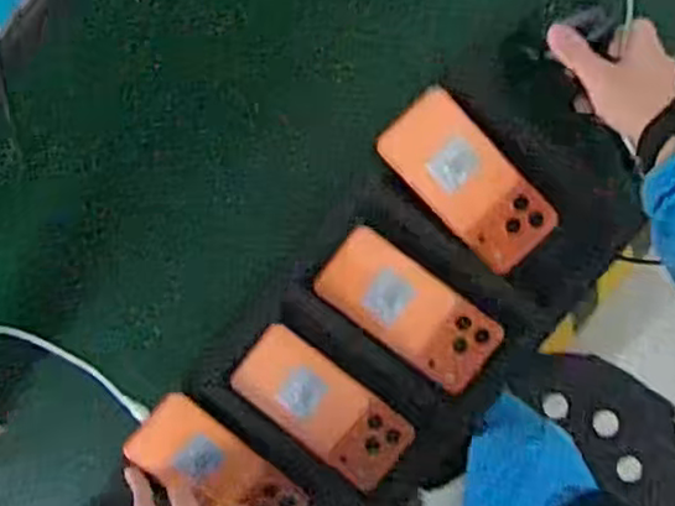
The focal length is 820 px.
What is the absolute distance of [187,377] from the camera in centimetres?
73.7

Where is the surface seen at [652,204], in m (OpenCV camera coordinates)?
(0.215, -0.033, 0.594)

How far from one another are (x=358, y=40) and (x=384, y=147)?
0.10 meters

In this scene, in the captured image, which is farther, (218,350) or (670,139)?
(218,350)

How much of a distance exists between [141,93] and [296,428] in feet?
1.07

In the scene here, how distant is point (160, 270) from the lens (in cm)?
72.1

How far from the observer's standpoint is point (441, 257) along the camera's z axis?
0.75 m

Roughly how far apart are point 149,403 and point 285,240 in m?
0.19

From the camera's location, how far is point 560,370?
107.6cm

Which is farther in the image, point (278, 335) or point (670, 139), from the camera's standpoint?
point (278, 335)

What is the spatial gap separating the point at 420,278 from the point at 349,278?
0.06 meters

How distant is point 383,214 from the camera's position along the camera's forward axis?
0.75m

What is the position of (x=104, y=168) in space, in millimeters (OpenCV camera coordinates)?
(-195, -71, 674)

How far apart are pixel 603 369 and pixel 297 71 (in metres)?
0.60

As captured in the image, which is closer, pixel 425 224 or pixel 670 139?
pixel 670 139

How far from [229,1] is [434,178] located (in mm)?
232

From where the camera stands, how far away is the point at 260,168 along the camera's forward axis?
2.412 ft

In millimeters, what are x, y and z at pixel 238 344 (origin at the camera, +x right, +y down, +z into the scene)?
(-91, 84, 750)

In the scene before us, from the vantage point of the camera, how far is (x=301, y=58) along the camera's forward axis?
0.72 m

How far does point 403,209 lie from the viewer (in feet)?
2.46

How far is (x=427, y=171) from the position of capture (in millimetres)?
727
